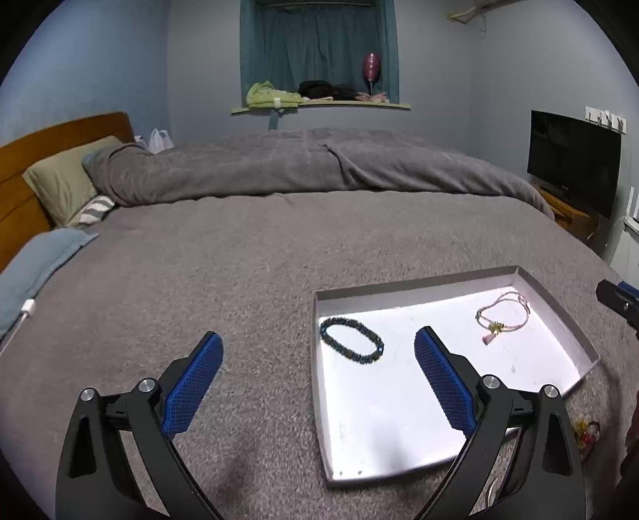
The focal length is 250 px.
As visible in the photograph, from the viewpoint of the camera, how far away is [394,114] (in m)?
1.895

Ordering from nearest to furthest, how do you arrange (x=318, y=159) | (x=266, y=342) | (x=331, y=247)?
(x=266, y=342) → (x=331, y=247) → (x=318, y=159)

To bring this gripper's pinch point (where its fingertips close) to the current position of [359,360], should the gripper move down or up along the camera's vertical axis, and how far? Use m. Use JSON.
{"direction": "down", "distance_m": 0.056}

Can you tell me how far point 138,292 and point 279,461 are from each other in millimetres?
340

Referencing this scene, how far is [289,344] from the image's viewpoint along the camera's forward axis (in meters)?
0.244

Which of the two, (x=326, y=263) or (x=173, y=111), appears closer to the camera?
(x=326, y=263)

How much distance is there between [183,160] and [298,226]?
0.724 m

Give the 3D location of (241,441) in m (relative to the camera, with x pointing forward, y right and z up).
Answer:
(0.152, -0.063, -0.142)

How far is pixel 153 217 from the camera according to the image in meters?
0.617

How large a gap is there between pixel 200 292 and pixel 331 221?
0.959ft

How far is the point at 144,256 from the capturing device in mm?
422

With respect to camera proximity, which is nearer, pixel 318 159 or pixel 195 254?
pixel 195 254

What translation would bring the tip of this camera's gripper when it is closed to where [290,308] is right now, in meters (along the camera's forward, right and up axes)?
(0.161, -0.034, -0.019)

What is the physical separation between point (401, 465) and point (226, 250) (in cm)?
41.1

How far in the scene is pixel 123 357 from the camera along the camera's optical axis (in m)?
0.213

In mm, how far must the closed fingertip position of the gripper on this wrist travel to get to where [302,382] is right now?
104

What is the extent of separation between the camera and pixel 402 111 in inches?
73.78

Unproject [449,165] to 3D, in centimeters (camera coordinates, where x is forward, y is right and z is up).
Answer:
(64.1, 40.0, 30.4)

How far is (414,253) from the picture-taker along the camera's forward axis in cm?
37.5

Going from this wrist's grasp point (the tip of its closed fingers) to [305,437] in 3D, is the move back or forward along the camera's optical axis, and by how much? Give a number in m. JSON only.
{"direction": "forward", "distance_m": 0.027}

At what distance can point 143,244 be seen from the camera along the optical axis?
18.52 inches

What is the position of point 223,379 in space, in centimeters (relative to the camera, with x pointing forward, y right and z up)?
(20.7, -9.4, -11.2)

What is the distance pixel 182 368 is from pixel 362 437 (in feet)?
0.485

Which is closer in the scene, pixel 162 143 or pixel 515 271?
pixel 515 271

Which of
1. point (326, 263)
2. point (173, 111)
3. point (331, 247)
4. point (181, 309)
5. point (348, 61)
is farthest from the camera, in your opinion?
point (348, 61)

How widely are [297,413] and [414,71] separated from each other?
2.553 meters

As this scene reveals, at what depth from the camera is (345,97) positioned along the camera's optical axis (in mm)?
2002
